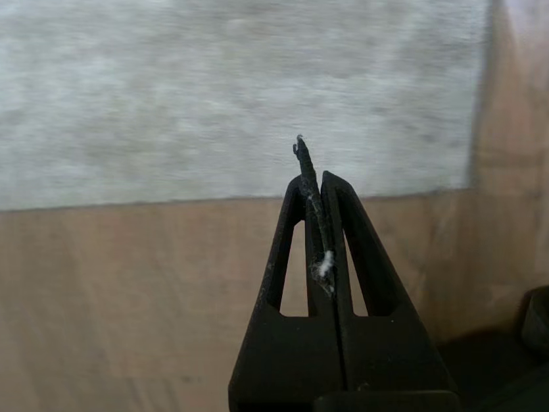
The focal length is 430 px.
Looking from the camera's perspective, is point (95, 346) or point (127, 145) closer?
point (127, 145)

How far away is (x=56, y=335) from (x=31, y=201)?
0.693 ft

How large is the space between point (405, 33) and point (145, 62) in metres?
0.262

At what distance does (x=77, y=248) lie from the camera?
550 mm

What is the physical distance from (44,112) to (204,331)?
0.339 m

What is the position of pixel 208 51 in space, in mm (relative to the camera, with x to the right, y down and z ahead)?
(-66, -156, 434)

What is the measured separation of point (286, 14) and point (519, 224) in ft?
1.182

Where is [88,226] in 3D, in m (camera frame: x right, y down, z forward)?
(-0.231, 0.025, 0.536)

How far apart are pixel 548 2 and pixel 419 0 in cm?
12.9

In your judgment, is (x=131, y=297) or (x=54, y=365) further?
(x=54, y=365)

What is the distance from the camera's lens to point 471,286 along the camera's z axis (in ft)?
1.775

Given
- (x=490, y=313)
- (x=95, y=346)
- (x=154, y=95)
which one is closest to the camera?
(x=154, y=95)

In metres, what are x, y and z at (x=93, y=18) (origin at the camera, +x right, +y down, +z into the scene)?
(-0.181, -0.187, 0.430)

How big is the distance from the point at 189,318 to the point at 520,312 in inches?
17.35

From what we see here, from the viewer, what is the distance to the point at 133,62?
44.4cm

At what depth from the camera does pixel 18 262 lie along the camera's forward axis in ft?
1.855

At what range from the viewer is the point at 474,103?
43.9 centimetres

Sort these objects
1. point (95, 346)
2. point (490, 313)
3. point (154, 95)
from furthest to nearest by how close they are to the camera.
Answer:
point (95, 346) → point (490, 313) → point (154, 95)

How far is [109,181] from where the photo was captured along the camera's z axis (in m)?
0.502

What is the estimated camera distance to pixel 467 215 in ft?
1.646

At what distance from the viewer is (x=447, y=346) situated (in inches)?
22.22

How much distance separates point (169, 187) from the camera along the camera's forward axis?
0.500m

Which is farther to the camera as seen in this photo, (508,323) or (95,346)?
(95,346)
